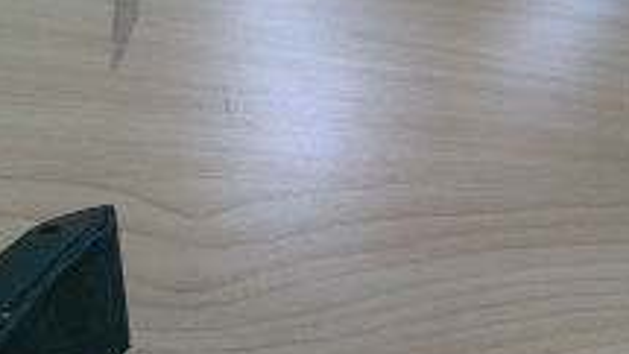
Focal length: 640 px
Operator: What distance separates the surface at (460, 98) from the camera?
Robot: approximately 241 mm
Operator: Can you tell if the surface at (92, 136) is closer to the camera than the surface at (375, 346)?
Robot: no
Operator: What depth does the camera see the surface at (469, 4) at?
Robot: approximately 312 mm
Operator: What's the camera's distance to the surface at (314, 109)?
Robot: approximately 214 mm
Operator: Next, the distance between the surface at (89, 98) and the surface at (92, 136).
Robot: approximately 18 mm
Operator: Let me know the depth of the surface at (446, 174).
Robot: approximately 202 mm
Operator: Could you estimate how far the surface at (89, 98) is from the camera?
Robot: approximately 194 mm
